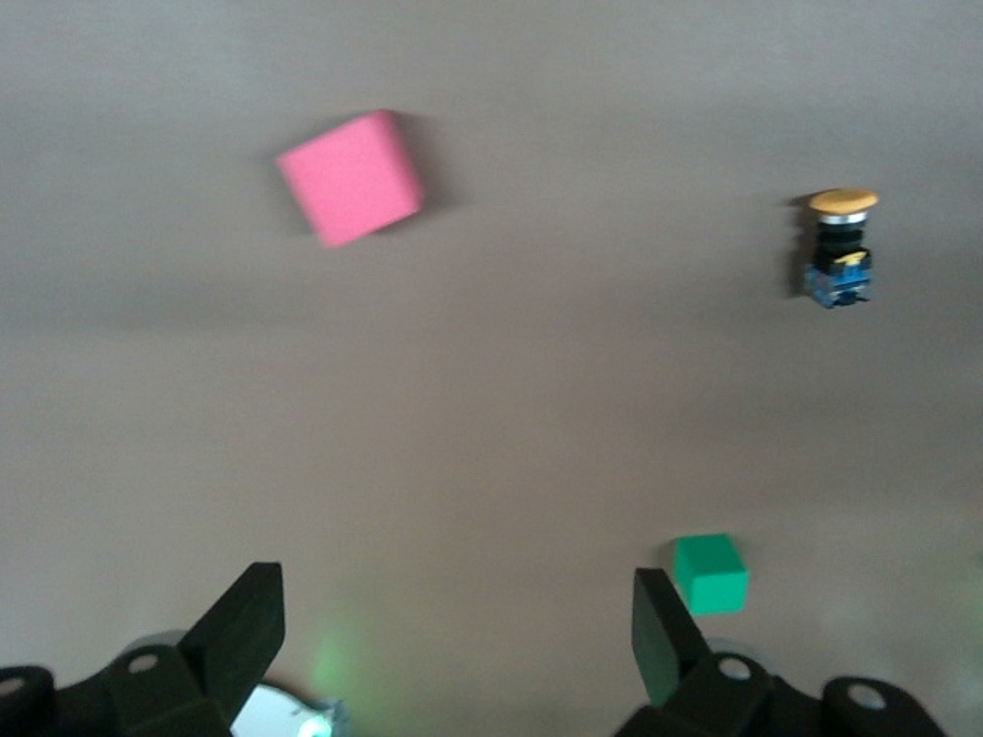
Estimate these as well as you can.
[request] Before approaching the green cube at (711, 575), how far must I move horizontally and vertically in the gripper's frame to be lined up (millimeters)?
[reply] Move the gripper 200 mm to the right and 146 mm down.
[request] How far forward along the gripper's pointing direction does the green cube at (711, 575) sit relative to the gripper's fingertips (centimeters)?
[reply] 34.9 cm more.
